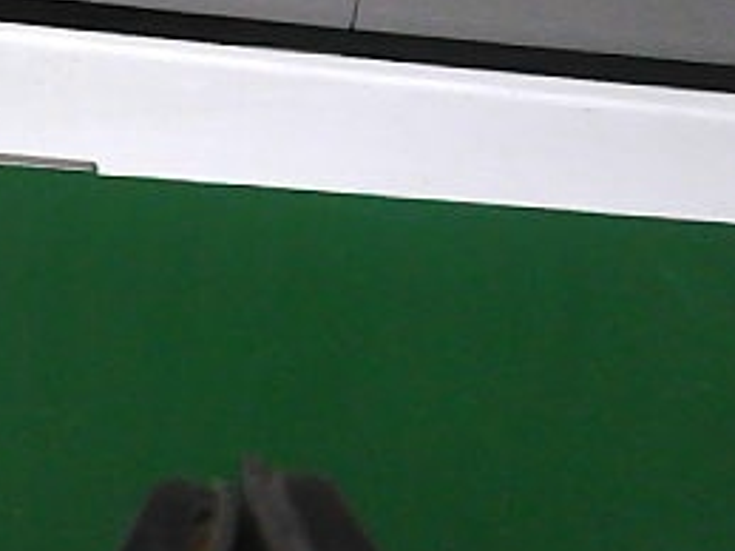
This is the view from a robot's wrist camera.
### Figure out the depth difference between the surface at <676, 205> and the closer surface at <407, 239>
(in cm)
15.1

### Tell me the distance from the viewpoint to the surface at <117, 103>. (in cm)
56.6

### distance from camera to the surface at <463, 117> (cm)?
59.8

